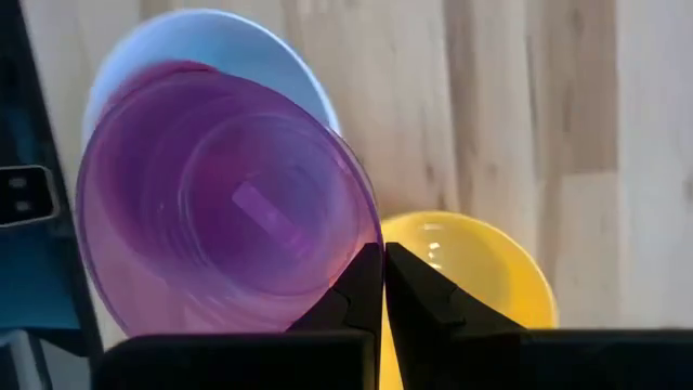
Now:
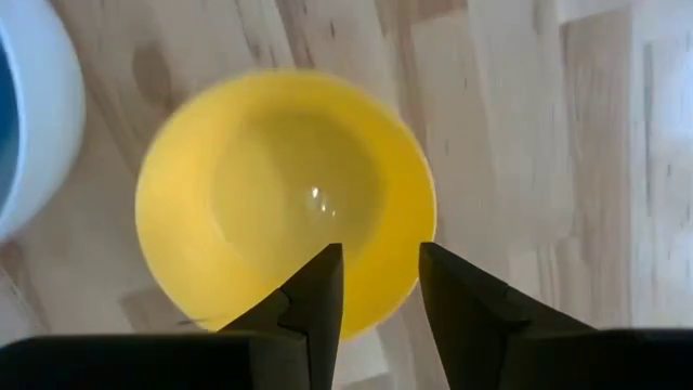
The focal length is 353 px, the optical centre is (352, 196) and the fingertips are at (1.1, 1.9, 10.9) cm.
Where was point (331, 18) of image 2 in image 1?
[493, 161]
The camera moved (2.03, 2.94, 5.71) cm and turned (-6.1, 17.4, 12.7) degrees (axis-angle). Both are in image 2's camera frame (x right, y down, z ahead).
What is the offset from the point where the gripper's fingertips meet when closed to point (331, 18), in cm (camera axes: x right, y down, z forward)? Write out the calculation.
Same point in image 1: (493, 161)
Lens distortion: small
Corrected for the turn = (493, 161) rotated by (6.1, -17.4, -12.7) degrees = (367, 109)
Parallax in y = 109 - 18 = 91 px
Pixels from centre = 109 - 196 = -87 px
Depth = (focal length × move down - pixels from centre × move ahead) / parallax = (353 × 2.94 - (-87) × 5.71) / 91 = (1037.82 - (-496.77)) / 91 = 1534.59 / 91 = 16.9 cm
Right of the camera = (x - centre x) × depth / focal length = (331 - 352) × 16.9 / 353 = -1.0 cm
Down from the camera = (y - centre y) × depth / focal length = (18 - 196) × 16.9 / 353 = -8.5 cm
From the fingertips = (right, down, depth) - fingertips = (-1.0, -8.5, 16.9) - (1.1, 1.9, 10.9) = (-2.1, -10.4, 6.0) cm
Is that point where the fingertips would close? no
